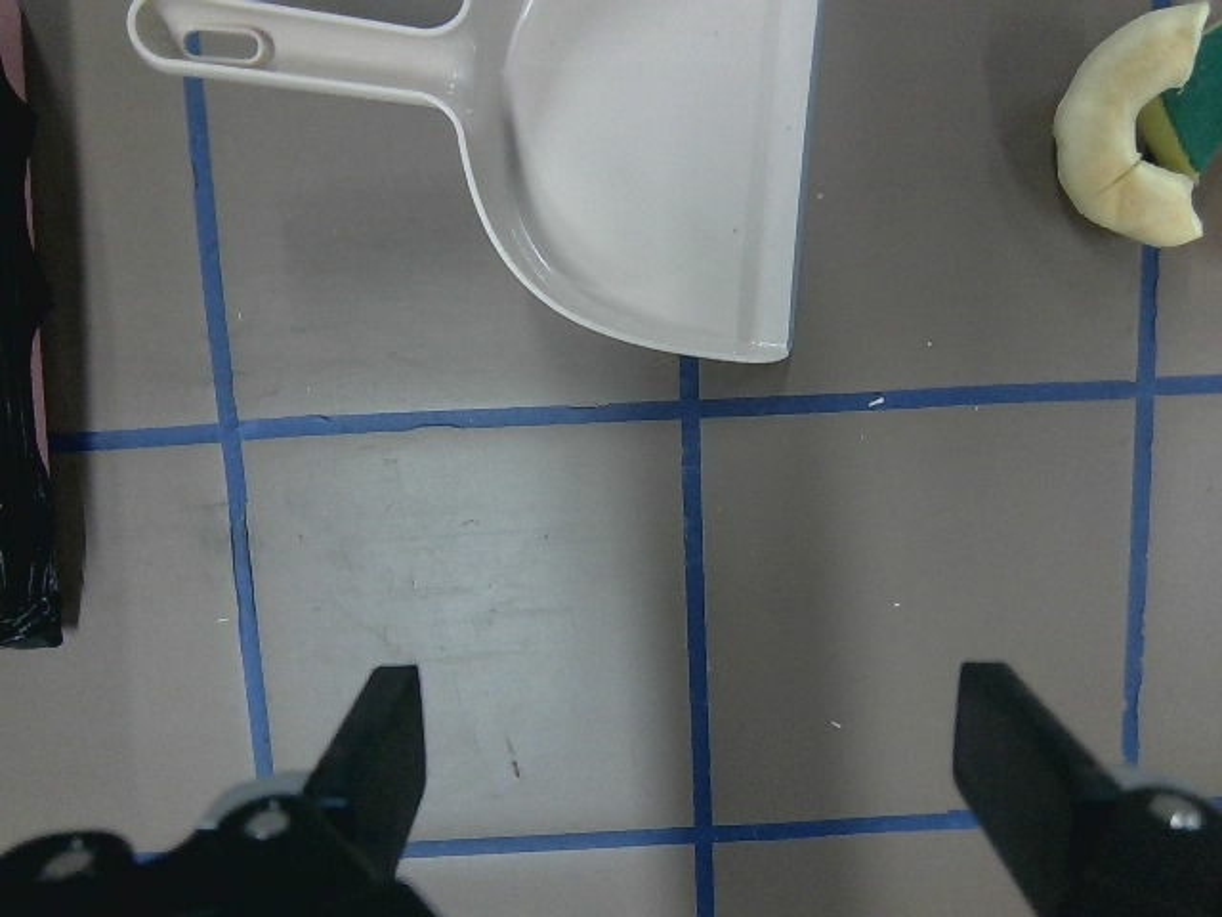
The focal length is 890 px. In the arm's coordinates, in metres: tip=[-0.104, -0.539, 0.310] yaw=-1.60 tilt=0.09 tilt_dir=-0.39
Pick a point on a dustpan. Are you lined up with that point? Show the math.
Dustpan: at (631, 128)
Spot straight below the gripper: (644, 456)
Gap right in the picture ~ -0.005 m
Gap up in the picture ~ 0.164 m
Picture right, in the arm's axes = (cos(yaw), sin(yaw)) = (cos(-1.60), sin(-1.60)) = (-0.029, -1.000)
Picture up, in the arm's axes = (-sin(yaw), cos(yaw)) = (1.000, -0.029)
Move = gap right * picture right + gap up * picture up = -0.005 * (-0.029, -1.000) + 0.164 * (1.000, -0.029) = (0.164, 0.000) m
New position = tip + move = (-0.104, -0.539) + (0.164, 0.000) = (0.060, -0.539) m
Length of the move = sqrt(0.164**2 + 0.000**2) = 0.164 m
Lined up (within 0.02 m)? 0.164 >= 0.02, so no
